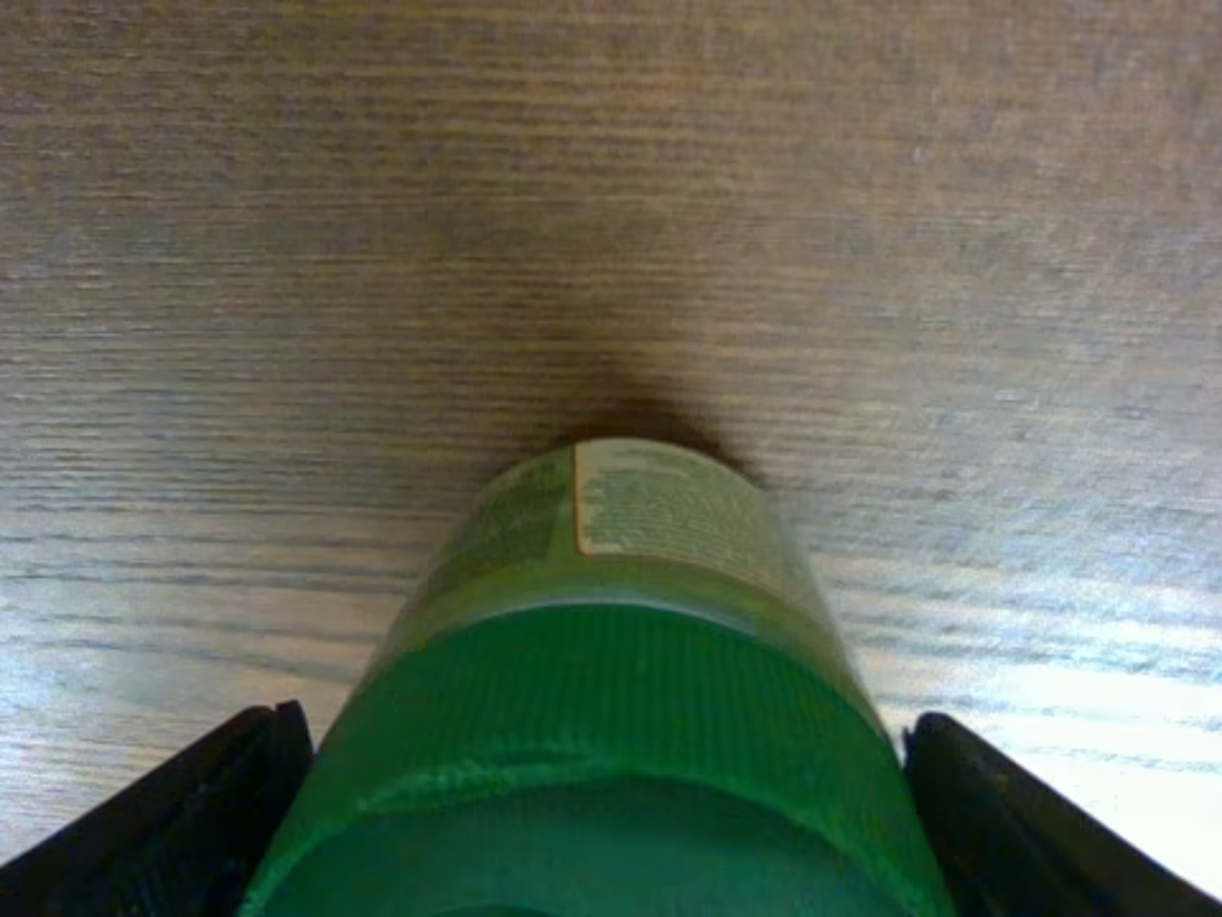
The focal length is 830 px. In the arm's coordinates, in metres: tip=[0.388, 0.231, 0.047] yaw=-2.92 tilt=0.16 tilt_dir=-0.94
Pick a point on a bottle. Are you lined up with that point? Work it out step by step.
Bottle: pixel (617, 666)
Where the gripper would land: (603, 569)
Gap right in the picture ≈ 0.004 m
Gap up in the picture ≈ 0.021 m, after correcting for the viewing angle (in raw pixels, the point is below the landing spot)
Picture right, in the arm's axes = (cos(yaw), sin(yaw)) = (cos(-2.92), sin(-2.92)) = (-0.976, -0.220)
Picture up, in the arm's axes = (-sin(yaw), cos(yaw)) = (0.220, -0.976)
Move = gap right × picture right + gap up × picture up = 0.004 × (-0.976, -0.220) + 0.021 × (0.220, -0.976) = (0.001, -0.021) m
Target = tip + move = (0.388, 0.231) + (0.001, -0.021) = (0.389, 0.210) m
Length of the move = √(0.001² + (-0.021)²) = 0.021 m
Lined up (within 0.02 m)? 0.021 ≥ 0.02, so no
